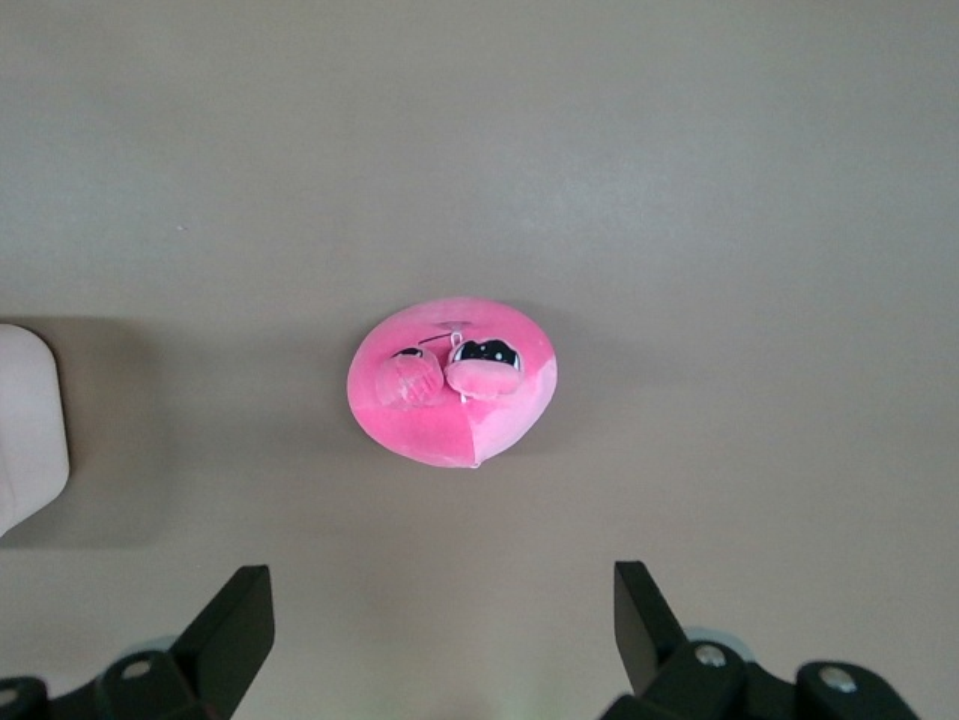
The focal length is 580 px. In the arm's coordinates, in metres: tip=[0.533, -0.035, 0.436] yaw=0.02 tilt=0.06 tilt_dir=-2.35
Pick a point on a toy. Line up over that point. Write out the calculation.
Toy: at (451, 381)
Going straight down, the gripper lands at: (479, 390)
Gap right in the picture ~ -0.020 m
Gap up in the picture ~ 0.005 m
Picture right, in the arm's axes = (cos(yaw), sin(yaw)) = (cos(0.02), sin(0.02)) = (1.000, 0.020)
Picture up, in the arm's axes = (-sin(yaw), cos(yaw)) = (-0.020, 1.000)
Move = gap right * picture right + gap up * picture up = -0.020 * (1.000, 0.020) + 0.005 * (-0.020, 1.000) = (-0.020, 0.005) m
Target = tip + move = (0.533, -0.035) + (-0.020, 0.005) = (0.513, -0.030) m
Length of the move = sqrt((-0.020)**2 + 0.005**2) = 0.021 m
Lined up already (within 0.02 m)? 0.021 >= 0.02, so no
